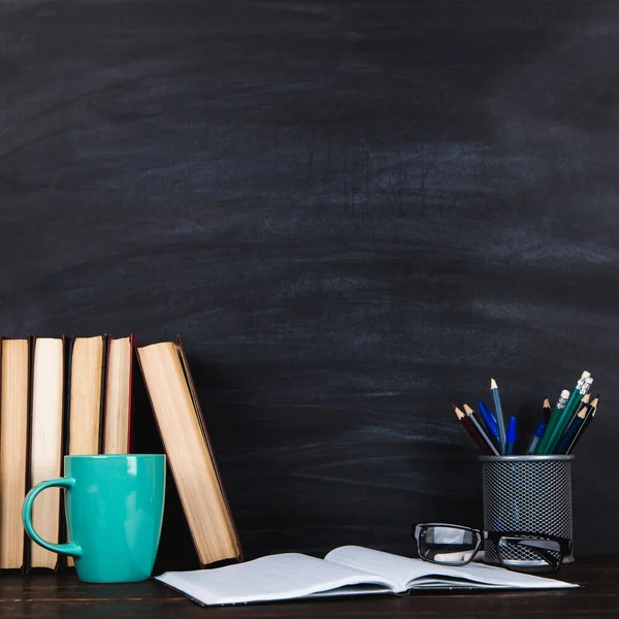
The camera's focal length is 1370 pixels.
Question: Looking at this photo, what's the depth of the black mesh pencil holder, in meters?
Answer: approximately 1.28 m

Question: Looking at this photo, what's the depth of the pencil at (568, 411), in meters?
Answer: approximately 1.30 m

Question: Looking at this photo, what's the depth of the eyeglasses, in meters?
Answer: approximately 1.24 m

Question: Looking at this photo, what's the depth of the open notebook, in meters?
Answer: approximately 1.07 m

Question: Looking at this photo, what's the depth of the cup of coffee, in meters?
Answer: approximately 1.15 m

